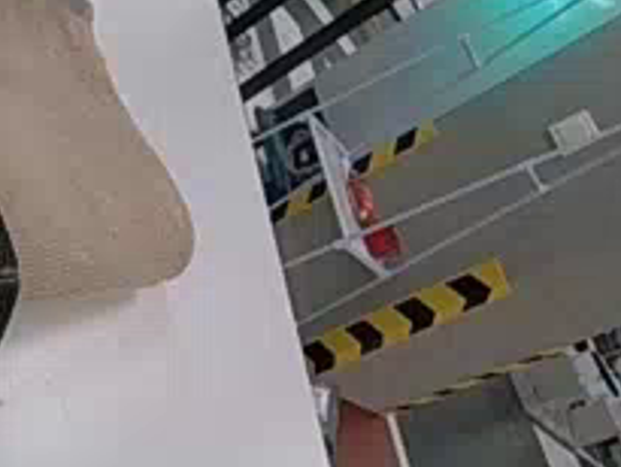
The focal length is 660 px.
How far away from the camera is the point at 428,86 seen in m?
2.521

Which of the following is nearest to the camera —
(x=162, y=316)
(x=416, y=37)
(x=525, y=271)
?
(x=162, y=316)

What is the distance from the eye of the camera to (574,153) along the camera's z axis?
2143 millimetres

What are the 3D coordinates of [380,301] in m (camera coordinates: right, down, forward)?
(0.229, 0.234, 2.268)

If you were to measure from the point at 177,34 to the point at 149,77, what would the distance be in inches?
4.27

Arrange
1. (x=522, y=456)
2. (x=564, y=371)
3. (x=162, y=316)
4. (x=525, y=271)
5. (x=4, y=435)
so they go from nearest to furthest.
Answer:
(x=4, y=435)
(x=162, y=316)
(x=525, y=271)
(x=522, y=456)
(x=564, y=371)

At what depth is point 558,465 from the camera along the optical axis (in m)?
6.702

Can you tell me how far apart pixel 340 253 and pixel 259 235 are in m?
1.854

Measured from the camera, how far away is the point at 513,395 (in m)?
6.281

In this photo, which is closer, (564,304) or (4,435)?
(4,435)

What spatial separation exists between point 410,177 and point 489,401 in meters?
3.369

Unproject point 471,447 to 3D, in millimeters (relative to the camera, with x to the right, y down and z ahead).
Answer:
(985, 1331, 4141)

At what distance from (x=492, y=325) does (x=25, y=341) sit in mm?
2216

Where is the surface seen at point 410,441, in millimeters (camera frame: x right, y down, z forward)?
(476, 1009, 3206)

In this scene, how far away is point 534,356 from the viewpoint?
8.804 feet

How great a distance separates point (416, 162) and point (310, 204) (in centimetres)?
43.1

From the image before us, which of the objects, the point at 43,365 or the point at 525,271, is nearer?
the point at 43,365

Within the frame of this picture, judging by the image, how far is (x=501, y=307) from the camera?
7.355ft

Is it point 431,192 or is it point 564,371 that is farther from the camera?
point 564,371

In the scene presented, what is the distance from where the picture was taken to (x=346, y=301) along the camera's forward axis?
2.328 meters

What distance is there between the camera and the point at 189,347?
1.309ft

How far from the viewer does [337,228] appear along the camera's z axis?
248.0 centimetres

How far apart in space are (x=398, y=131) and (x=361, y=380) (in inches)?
37.35
